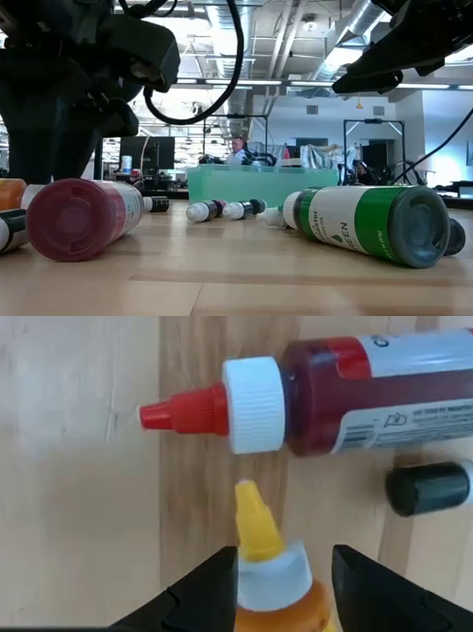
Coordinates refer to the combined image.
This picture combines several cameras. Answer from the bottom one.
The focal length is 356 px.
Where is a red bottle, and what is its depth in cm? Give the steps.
Pixel: (397, 390)
Edges: (340, 337), (351, 448)
Size in the image = sqrt((351 - 340)**2 + (448 - 337)**2) = 112 px
Actual size ~ 3.1 cm
Depth = focal length * actual size / size in the image = 356 * 3.1 / 112 = 9.9 cm
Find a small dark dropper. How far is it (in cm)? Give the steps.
Pixel: (446, 488)
Edges: (446, 461), (452, 507)
Size in the image = sqrt((452 - 446)**2 + (507 - 461)**2) = 46 px
Actual size ~ 1.7 cm
Depth = focal length * actual size / size in the image = 356 * 1.7 / 46 = 13.2 cm
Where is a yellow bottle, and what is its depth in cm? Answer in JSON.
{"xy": [279, 619], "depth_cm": 10.8}
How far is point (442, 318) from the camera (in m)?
0.13
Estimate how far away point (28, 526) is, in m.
0.12
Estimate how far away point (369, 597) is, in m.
0.08
